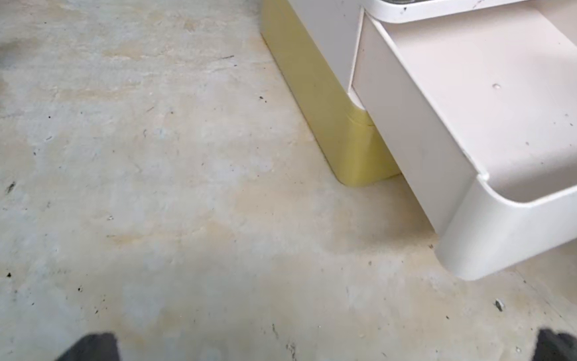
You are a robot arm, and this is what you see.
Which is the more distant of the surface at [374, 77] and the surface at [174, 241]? The surface at [174, 241].
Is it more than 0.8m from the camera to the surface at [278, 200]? No.
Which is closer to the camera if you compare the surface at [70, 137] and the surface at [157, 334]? The surface at [157, 334].
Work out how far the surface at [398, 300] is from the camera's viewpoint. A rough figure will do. About 0.28m.
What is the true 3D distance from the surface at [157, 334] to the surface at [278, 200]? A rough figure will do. About 0.10m.
